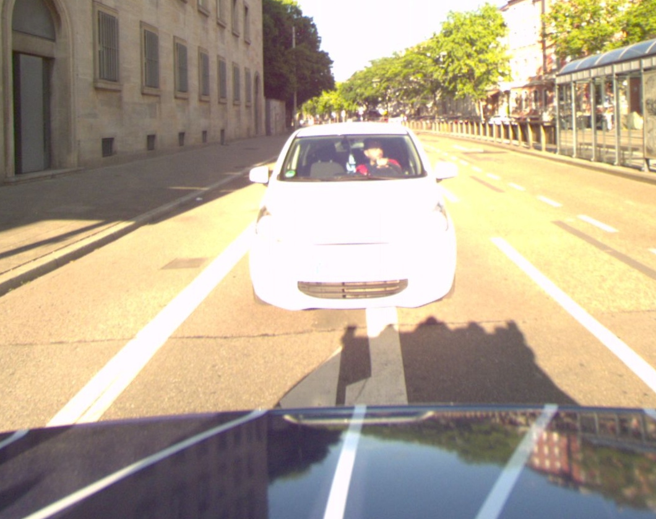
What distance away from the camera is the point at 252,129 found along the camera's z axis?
36.2 m

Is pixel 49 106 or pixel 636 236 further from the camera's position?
pixel 49 106

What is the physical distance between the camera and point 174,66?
2127cm

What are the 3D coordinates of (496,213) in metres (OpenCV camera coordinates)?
(2.76, -0.75, 9.15)

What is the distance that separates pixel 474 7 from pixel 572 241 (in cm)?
6457

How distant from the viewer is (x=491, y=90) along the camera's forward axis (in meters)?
71.2

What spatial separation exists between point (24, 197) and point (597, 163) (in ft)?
44.1

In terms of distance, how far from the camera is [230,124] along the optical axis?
99.9 ft

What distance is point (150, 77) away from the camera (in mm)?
18830

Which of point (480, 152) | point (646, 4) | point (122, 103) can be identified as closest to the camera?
point (122, 103)

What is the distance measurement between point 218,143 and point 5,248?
70.2 feet

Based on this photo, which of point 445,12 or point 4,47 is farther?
point 445,12

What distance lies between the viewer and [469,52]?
62.2 m

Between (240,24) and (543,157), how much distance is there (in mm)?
21598

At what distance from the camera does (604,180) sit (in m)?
12.4

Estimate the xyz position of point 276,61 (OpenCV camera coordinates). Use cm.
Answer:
(-469, -1785, 4908)

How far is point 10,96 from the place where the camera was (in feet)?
38.7

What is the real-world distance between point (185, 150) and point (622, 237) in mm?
19083

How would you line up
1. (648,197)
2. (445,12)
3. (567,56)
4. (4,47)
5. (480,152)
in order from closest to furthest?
(648,197) → (4,47) → (480,152) → (567,56) → (445,12)

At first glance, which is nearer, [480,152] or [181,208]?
[181,208]

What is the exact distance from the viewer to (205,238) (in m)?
8.44

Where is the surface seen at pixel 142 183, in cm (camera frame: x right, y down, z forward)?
(-451, -190, 1399)

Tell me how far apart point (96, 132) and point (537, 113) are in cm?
5591
